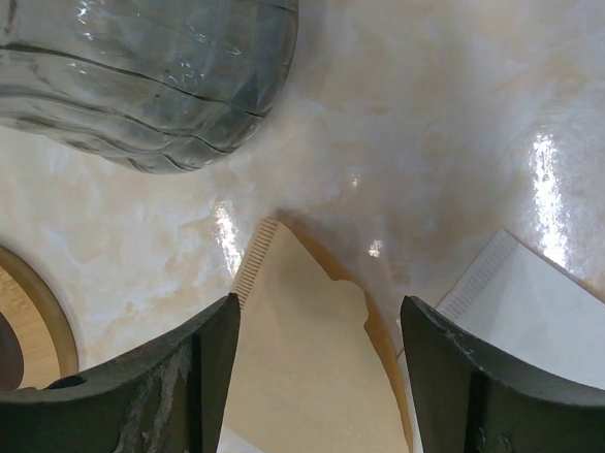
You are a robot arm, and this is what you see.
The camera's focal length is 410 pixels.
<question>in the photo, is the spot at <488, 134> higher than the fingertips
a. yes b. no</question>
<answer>a. yes</answer>
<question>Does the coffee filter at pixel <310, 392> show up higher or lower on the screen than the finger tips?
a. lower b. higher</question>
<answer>a. lower</answer>
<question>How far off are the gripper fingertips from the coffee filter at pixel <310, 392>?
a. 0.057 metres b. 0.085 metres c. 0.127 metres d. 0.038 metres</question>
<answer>a. 0.057 metres</answer>
